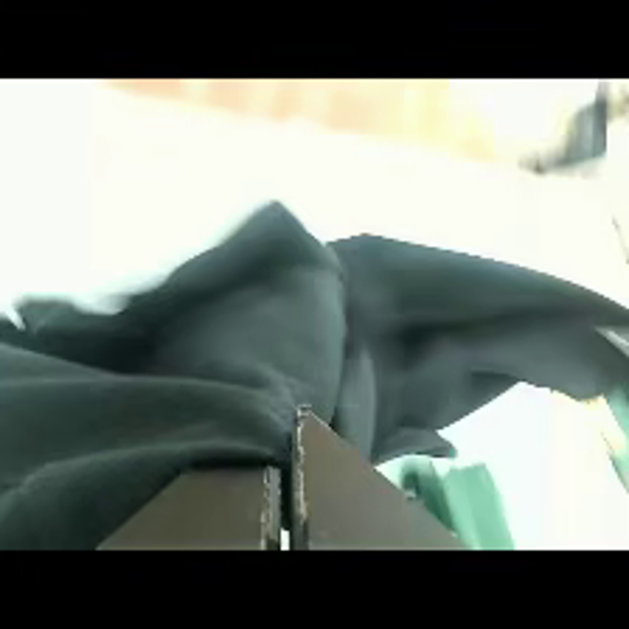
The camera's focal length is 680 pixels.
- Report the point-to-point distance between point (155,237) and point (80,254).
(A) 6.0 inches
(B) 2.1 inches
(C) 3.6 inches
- (C)
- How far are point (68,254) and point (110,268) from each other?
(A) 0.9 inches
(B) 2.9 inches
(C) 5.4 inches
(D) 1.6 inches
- (D)
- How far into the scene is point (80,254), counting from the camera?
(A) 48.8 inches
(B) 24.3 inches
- (B)
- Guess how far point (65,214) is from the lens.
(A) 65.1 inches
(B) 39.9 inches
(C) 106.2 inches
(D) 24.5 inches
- (D)
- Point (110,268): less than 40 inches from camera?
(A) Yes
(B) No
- (A)
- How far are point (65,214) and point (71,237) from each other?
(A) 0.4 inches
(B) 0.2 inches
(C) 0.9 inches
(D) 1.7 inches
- (C)
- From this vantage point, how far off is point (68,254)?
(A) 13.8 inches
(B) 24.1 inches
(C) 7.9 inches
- (B)
